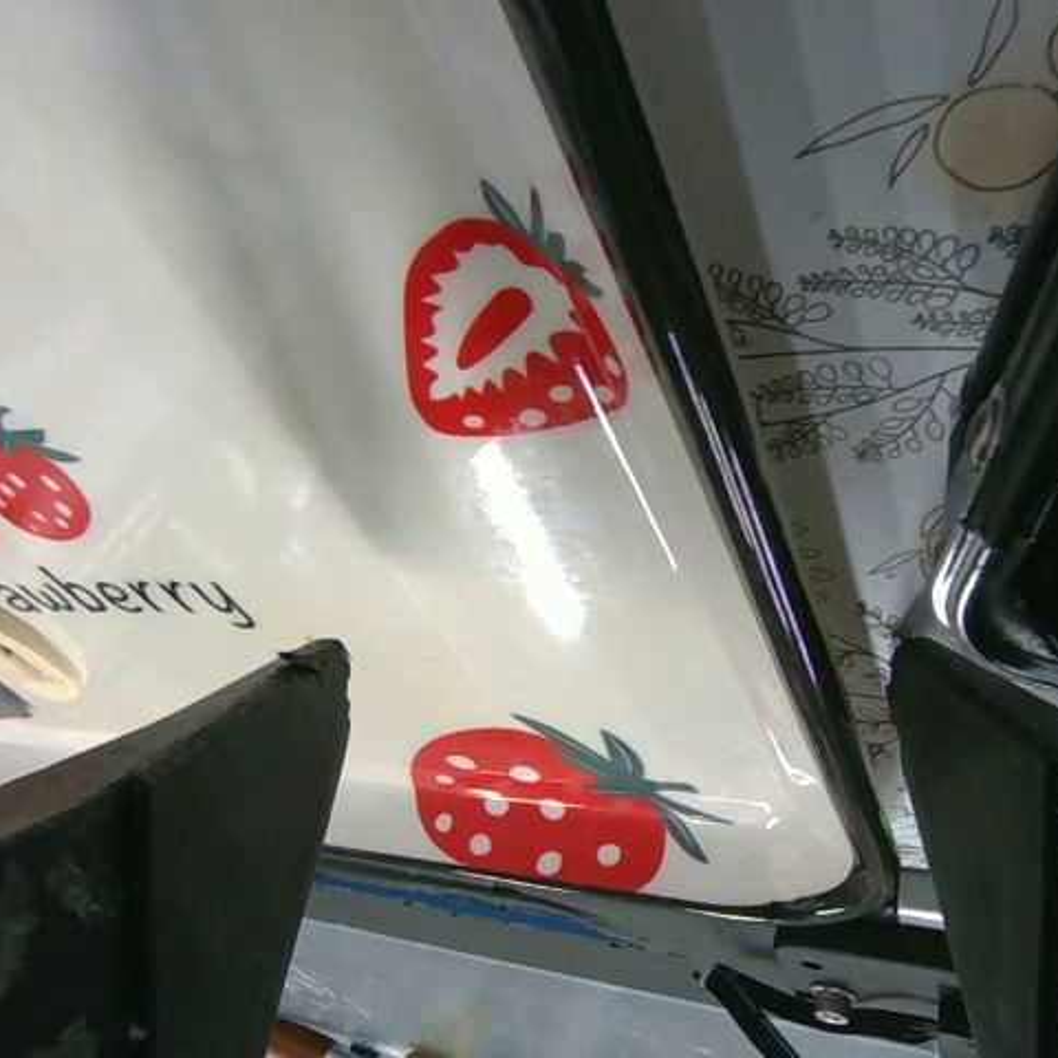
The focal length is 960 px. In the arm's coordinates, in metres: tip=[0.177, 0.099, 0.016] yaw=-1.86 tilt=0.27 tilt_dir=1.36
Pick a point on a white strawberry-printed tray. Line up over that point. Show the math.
White strawberry-printed tray: at (170, 358)
Spot straight below the gripper: (638, 594)
Offset right in the picture: about -0.072 m
Offset up in the picture: about 0.035 m
Picture right, in the arm's axes = (cos(yaw), sin(yaw)) = (cos(-1.86), sin(-1.86)) = (-0.285, -0.958)
Picture up, in the arm's axes = (-sin(yaw), cos(yaw)) = (0.958, -0.285)
Move = offset right * picture right + offset up * picture up = -0.072 * (-0.285, -0.958) + 0.035 * (0.958, -0.285) = (0.054, 0.059) m
Target = tip + move = (0.177, 0.099) + (0.054, 0.059) = (0.231, 0.158) m
Distance to move = sqrt(0.054^2 + 0.059^2) = 0.080 m
Lined up before moving (within 0.02 m)? 0.080 >= 0.02, so no
